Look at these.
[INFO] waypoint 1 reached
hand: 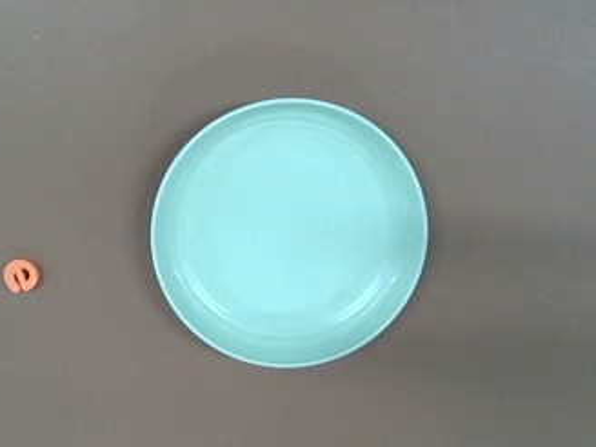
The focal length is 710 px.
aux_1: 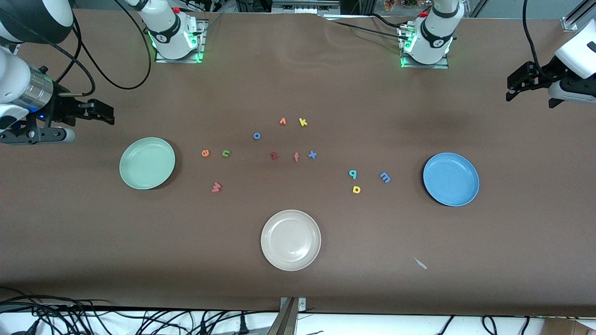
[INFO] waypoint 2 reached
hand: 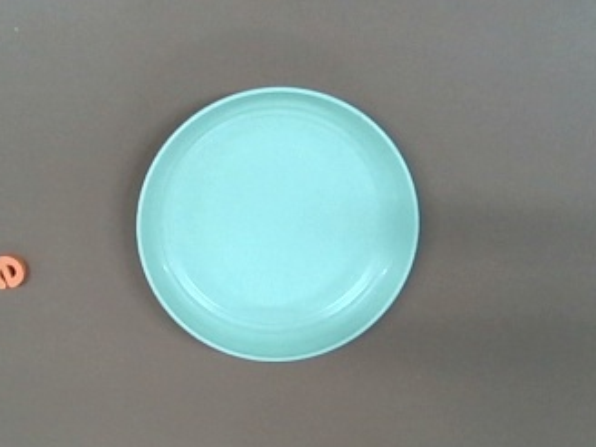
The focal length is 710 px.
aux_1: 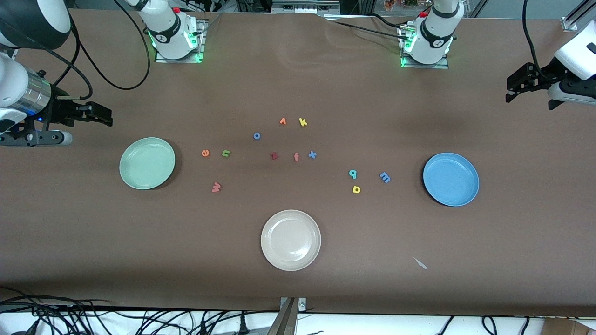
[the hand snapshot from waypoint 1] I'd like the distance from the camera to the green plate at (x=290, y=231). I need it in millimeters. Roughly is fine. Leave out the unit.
525
